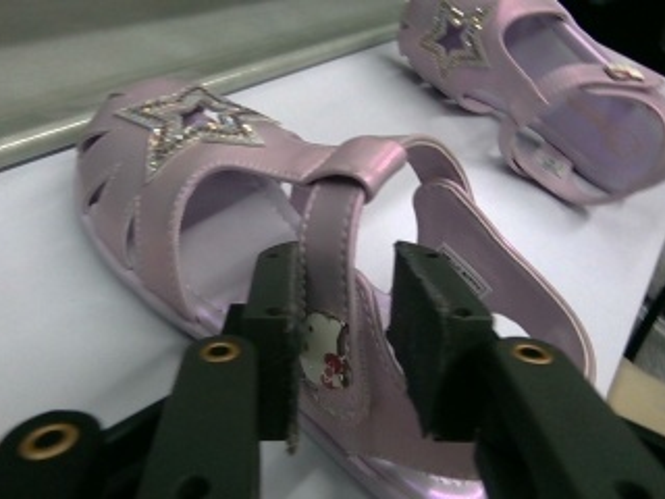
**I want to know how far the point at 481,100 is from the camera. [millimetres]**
260 millimetres

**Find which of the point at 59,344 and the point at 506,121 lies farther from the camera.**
The point at 506,121

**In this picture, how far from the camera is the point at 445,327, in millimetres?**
73 millimetres

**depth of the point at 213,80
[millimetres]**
219 millimetres

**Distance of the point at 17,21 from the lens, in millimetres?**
213 millimetres

